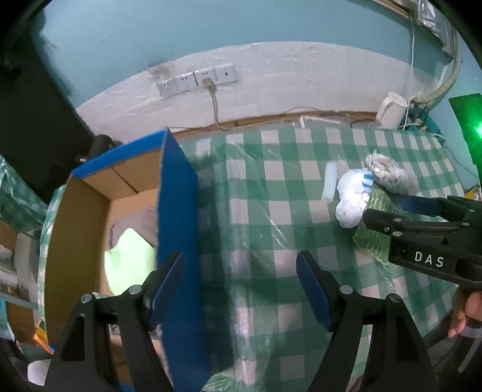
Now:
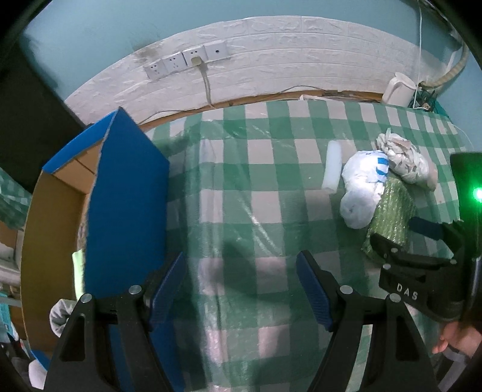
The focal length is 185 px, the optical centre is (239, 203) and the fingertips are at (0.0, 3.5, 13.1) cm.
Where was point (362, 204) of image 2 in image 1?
[352, 209]
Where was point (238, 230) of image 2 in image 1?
[260, 229]
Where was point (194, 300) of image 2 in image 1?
[226, 285]
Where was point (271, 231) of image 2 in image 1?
[284, 230]
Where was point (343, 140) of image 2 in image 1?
[338, 160]
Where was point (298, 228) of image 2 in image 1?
[304, 228]
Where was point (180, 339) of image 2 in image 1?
[209, 322]
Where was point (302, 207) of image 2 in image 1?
[307, 213]
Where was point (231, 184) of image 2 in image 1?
[253, 195]
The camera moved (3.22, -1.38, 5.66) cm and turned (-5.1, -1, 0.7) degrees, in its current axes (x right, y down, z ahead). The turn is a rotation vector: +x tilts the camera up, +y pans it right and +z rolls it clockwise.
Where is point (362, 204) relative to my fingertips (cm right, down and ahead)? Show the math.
Match in image 1: (352, 209)
Lens distortion: significant, but it mostly cancels in the depth
With the camera's turn undone = (352, 209) rotated by (5.1, 1, -0.7) degrees = (357, 191)
Shift in y = 191 − 204 = -13 px
Pixels from centre = 191 − 203 = -12 px
Depth = (focal length × move down − pixels from centre × move ahead) ÷ shift = (185 × (-1.38) − (-12) × 5.66) ÷ (-13) = (-255.3 − (-67.92)) ÷ (-13) = -187.38 ÷ (-13) = 14.4 cm
Right of the camera ≈ 11.3 cm
Down from the camera ≈ 0.1 cm
Offset = (right, down, depth) − fingertips = (11.3, 0.1, 14.4) − (0.0, 3.5, 13.1) = (11.3, -3.4, 1.3) cm
Between the fingers? no
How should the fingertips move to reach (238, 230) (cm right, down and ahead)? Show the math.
Match in image 1: (260, 229)
Lens distortion: small
With the camera's turn undone = (260, 229) rotated by (5.1, 1, -0.7) degrees = (263, 212)
Shift in x = 263 − 238 = 25 px
Pixels from centre = 263 − 239 = 24 px
Depth = (focal length × move right − pixels from centre × move ahead) ÷ shift = (185 × 3.22 − 24 × 5.66) ÷ 25 = (595.7 − 135.84) ÷ 25 = 459.86 ÷ 25 = 18.4 cm
Right of the camera = (x − centre x) × depth ÷ focal length = (238 − 239) × 18.4 ÷ 185 = -0.1 cm
Down from the camera = (y − centre y) × depth ÷ focal length = (230 − 203) × 18.4 ÷ 185 = 2.7 cm
Offset = (right, down, depth) − fingertips = (-0.1, 2.7, 18.4) − (0.0, 3.5, 13.1) = (-0.1, -0.8, 5.3) cm
Between the fingers? no
